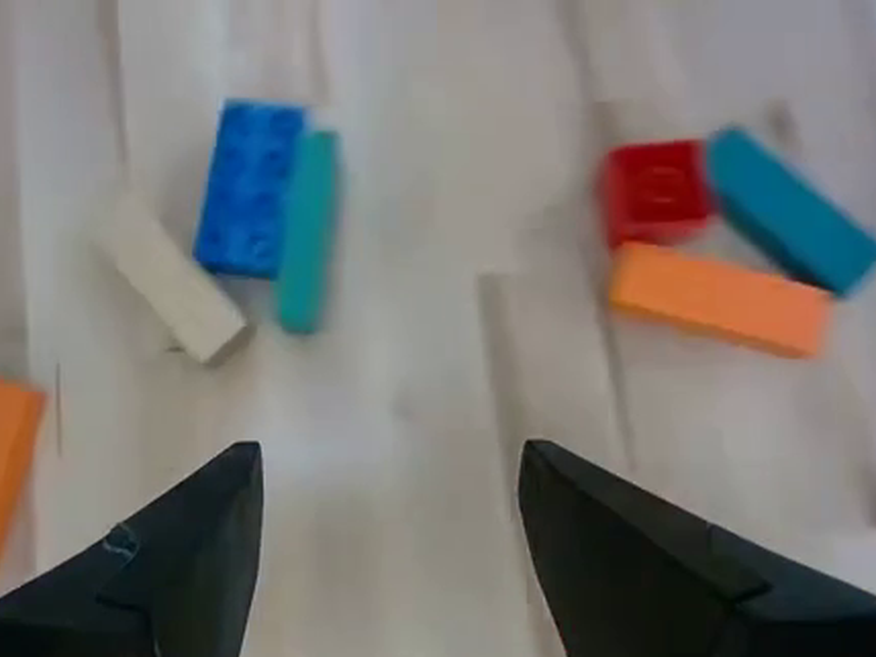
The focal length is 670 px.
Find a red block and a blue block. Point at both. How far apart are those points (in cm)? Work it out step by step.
Red block: at (658, 203), depth ≈ 23.1 cm
Blue block: at (799, 227), depth ≈ 23.5 cm
Difference across the image ≈ 5.4 cm
Depth difference = 23.5 − 23.1 = 0.4 cm
Total distance = √(difference across the image² + depth difference²) = √(5.4² + 0.4²) = 5.4 cm
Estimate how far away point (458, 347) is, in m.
0.246
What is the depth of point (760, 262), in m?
0.247
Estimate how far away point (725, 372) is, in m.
0.241
